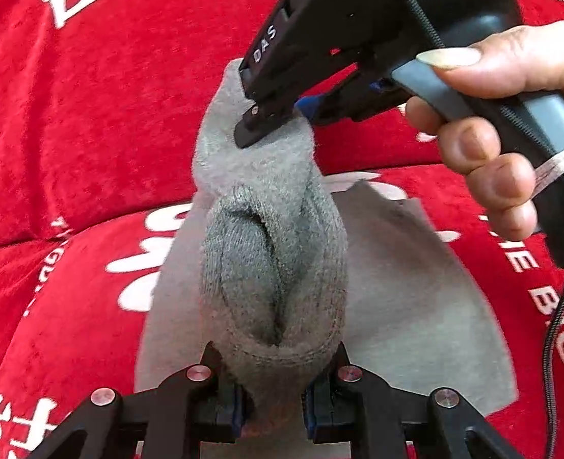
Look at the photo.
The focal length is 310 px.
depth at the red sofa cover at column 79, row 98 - 31.3 centimeters
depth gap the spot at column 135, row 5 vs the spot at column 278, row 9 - 16.9 centimeters
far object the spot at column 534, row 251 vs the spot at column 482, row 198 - the spot at column 534, row 251
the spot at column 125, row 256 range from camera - 35.9 centimeters
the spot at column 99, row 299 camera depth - 30.4 centimeters
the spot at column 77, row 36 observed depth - 27.9 centimeters
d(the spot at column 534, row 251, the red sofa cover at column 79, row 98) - 57.2 centimeters
